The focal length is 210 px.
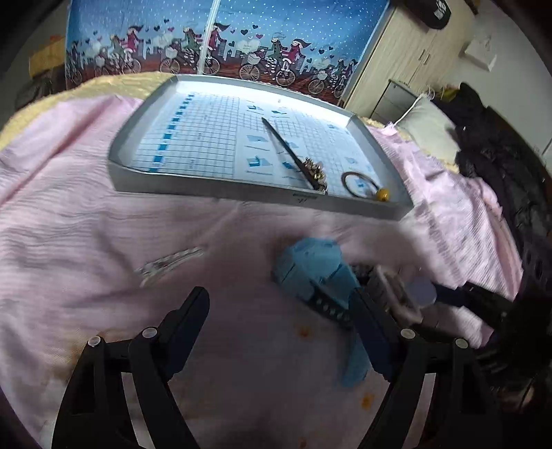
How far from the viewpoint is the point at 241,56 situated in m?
0.669

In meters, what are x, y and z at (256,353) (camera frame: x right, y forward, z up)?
(-0.011, 0.100, -0.064)

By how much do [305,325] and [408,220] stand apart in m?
0.232

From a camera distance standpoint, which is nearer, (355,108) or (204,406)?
(204,406)

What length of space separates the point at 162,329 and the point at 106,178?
0.536 feet

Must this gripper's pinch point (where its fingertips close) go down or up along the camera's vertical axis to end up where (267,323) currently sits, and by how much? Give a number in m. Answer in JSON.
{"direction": "down", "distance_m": 0.020}

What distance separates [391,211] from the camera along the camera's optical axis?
0.743ft

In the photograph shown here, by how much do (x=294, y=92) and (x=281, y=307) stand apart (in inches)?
13.94

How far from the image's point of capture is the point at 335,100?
3.309 feet

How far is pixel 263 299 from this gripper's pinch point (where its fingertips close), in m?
0.016

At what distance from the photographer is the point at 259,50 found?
659 mm

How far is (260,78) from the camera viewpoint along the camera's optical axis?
0.786 m

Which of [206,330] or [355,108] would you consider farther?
[355,108]

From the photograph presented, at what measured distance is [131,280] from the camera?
11.7 cm

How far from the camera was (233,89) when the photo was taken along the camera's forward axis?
0.971 feet

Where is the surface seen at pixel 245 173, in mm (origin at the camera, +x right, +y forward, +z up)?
(-32, 210, 60)

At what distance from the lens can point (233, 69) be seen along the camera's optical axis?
2.363 feet

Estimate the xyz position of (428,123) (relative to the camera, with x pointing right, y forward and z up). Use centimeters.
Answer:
(65.1, 64.6, 47.1)

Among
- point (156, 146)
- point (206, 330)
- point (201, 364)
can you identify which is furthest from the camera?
point (156, 146)

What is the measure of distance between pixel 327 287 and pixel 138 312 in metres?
0.123

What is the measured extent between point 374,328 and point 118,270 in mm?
157

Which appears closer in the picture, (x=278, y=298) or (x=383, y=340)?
(x=383, y=340)

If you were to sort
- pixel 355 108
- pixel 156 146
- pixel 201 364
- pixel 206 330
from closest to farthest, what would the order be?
1. pixel 201 364
2. pixel 206 330
3. pixel 156 146
4. pixel 355 108

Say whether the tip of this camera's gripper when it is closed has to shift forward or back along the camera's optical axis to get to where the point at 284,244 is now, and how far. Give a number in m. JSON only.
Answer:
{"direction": "forward", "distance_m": 0.046}

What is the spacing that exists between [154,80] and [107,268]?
39.0 cm

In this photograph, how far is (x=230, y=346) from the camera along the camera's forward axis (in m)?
0.101

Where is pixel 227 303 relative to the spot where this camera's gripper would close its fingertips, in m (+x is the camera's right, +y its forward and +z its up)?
(-0.033, 0.002, -0.012)
